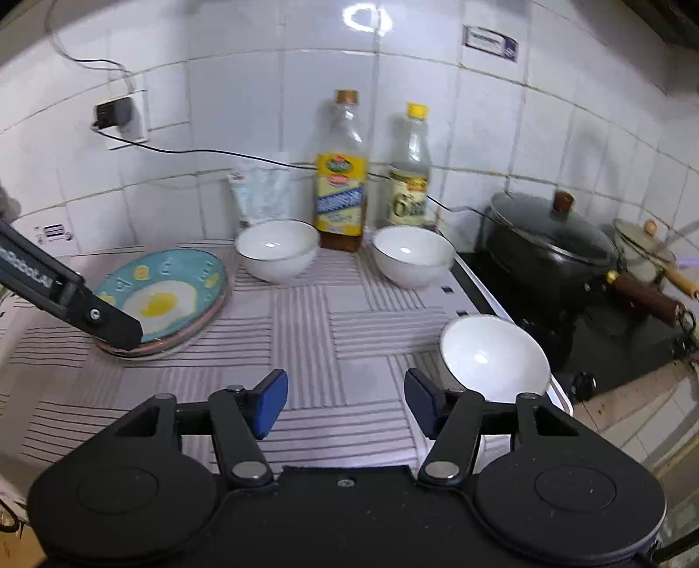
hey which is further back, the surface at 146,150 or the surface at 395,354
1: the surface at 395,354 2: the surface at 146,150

2

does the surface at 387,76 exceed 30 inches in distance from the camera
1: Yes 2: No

2

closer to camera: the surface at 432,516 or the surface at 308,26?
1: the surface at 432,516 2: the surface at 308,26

1

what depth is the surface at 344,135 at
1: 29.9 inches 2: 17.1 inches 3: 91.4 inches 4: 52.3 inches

2

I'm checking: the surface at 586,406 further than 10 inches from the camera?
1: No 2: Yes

2

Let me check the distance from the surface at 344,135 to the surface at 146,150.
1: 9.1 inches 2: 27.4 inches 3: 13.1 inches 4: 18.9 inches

3

